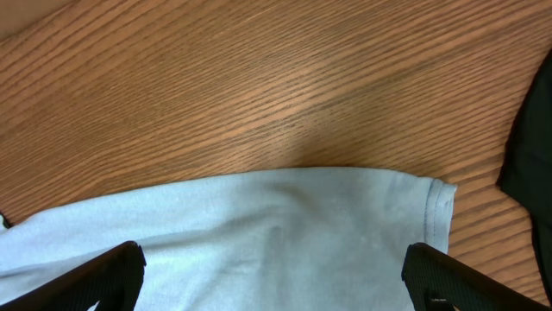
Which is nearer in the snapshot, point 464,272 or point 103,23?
point 464,272

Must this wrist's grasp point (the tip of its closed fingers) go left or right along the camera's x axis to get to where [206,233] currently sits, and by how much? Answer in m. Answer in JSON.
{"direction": "left", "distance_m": 0.056}

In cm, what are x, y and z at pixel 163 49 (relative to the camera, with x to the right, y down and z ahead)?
(-9.2, -8.8, 23.3)

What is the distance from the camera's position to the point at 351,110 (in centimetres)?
21.6

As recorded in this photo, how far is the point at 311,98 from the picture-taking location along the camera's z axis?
21.9 cm

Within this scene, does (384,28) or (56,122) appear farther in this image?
(56,122)

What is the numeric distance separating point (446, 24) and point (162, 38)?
222mm

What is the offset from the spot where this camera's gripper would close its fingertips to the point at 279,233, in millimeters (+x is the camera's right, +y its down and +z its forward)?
(5, 29, 131)

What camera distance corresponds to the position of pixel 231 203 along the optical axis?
0.755ft

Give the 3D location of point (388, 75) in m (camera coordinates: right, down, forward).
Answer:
(0.087, -0.060, 0.211)

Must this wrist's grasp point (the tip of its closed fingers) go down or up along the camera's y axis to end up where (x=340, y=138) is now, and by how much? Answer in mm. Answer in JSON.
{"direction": "up", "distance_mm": 47}

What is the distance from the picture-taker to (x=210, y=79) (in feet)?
0.751

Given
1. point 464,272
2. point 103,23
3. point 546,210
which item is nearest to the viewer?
point 464,272

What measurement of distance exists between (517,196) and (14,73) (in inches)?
16.75

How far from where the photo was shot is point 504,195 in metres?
0.204

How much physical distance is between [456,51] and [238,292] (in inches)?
9.90

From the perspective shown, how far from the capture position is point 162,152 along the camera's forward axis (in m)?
0.237

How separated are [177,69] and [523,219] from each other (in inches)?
11.42

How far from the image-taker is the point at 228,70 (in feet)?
0.744

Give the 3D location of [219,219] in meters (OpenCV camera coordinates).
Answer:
(-0.045, 0.054, 0.232)

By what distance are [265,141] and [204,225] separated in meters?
0.086

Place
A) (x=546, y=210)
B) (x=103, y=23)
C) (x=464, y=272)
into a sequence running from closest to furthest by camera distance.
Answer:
1. (x=464, y=272)
2. (x=546, y=210)
3. (x=103, y=23)

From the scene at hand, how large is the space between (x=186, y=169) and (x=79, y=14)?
0.166 meters

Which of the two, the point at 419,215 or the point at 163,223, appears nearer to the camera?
the point at 419,215

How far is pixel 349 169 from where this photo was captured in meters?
0.217

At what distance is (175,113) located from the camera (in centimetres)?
23.4

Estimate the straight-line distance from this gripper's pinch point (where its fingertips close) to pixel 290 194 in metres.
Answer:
0.130
